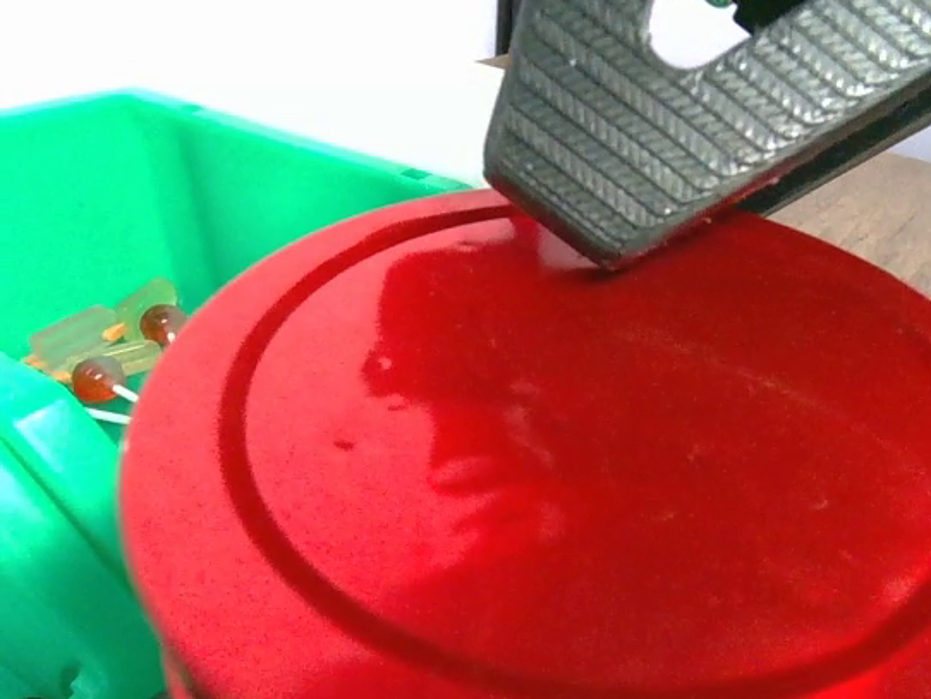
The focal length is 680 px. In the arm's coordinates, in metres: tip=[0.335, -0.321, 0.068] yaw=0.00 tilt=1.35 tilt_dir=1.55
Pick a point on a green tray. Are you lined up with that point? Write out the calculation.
Green tray: at (127, 188)
Where the gripper would land if it went straight down: (560, 641)
Gap right in the picture ≈ -0.147 m
Gap up in the picture ≈ 0.170 m
Picture right, in the arm's axes = (cos(yaw), sin(yaw)) = (cos(0.00), sin(0.00)) = (1.000, 0.000)
Picture up, in the arm's axes = (-sin(yaw), cos(yaw)) = (0.000, 1.000)
Move = gap right × picture right + gap up × picture up = -0.147 × (1.000, 0.000) + 0.170 × (0.000, 1.000) = (-0.147, 0.170) m
Goal = tip + move = (0.335, -0.321) + (-0.147, 0.170) = (0.188, -0.151) m
Distance to move = √((-0.147)² + 0.170²) = 0.225 m
Lined up (within 0.02 m)? 0.225 ≥ 0.02, so no
